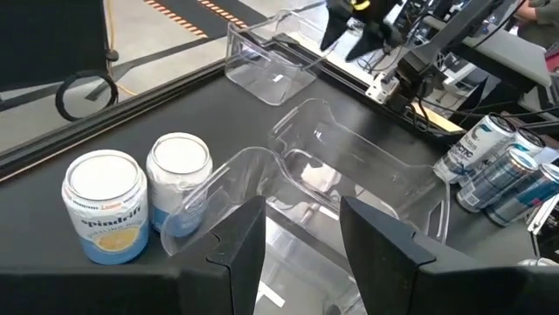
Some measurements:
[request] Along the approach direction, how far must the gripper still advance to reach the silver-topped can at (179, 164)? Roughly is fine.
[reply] 16 cm
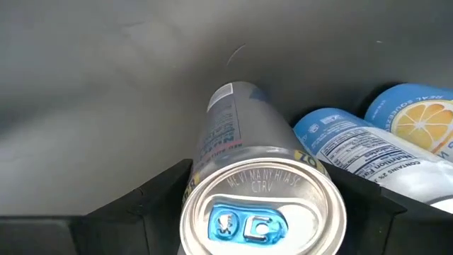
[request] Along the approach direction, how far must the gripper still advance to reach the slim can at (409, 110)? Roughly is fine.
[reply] 5 cm
